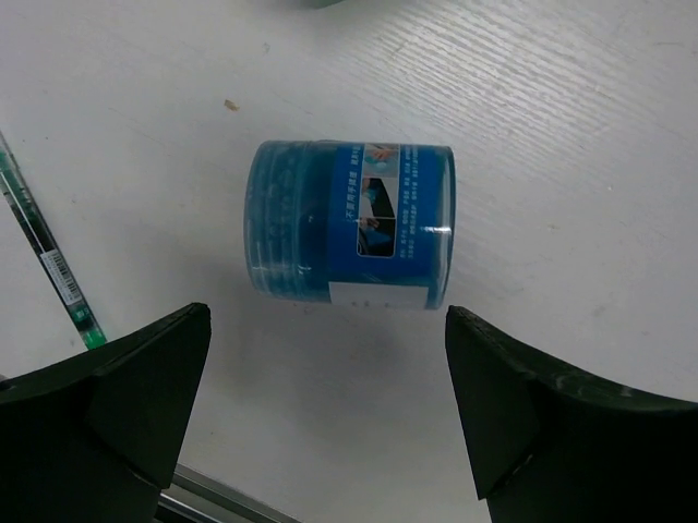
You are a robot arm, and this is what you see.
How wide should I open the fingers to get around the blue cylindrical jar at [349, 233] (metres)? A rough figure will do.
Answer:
Best guess: 0.07 m.
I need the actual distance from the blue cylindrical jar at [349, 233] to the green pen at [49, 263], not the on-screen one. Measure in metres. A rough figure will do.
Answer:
Somewhere around 0.18 m.
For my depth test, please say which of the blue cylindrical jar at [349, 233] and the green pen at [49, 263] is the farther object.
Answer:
The green pen is further.
